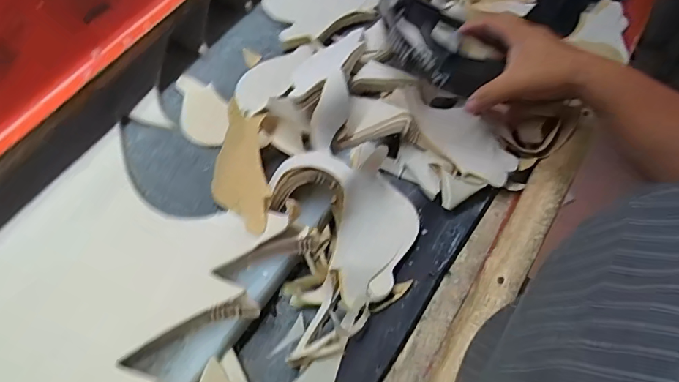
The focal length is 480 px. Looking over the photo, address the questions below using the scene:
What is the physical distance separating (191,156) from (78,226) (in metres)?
0.15

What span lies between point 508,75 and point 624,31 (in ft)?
0.99

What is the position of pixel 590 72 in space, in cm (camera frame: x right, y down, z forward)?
(23.9, -11.3, 45.4)

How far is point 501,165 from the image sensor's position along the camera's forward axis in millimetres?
527

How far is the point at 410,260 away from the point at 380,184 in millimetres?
90

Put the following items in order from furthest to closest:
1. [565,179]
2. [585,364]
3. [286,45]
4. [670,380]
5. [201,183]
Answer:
[286,45], [201,183], [565,179], [585,364], [670,380]

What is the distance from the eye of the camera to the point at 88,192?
0.56 meters

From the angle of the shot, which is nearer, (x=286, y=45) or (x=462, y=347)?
(x=462, y=347)

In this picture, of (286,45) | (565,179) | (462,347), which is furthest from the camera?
(286,45)

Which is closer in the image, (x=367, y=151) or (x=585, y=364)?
(x=585, y=364)

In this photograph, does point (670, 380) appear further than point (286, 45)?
No

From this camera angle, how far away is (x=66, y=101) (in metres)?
0.52

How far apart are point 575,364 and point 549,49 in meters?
0.32

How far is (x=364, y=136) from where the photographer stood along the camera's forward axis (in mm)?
560

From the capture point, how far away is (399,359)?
461 millimetres

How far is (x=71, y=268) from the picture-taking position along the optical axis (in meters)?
0.56

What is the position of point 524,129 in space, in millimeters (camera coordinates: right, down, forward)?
(213, -70, 549)

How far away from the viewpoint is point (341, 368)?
45.9cm

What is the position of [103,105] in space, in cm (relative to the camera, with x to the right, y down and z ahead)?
(-28.0, -10.2, 56.6)

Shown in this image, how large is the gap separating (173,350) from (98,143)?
27.8cm

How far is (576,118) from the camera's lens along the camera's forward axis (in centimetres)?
52.8

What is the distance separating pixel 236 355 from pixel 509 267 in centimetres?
28.2

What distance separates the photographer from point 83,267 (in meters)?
0.55
